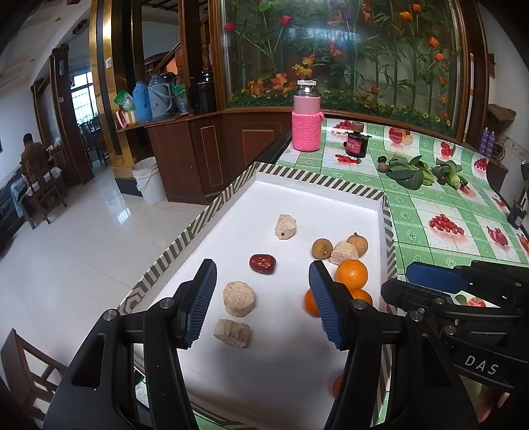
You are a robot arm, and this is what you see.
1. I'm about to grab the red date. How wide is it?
2.8cm
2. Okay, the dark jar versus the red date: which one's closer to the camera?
the red date
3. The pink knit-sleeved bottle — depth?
45.2cm
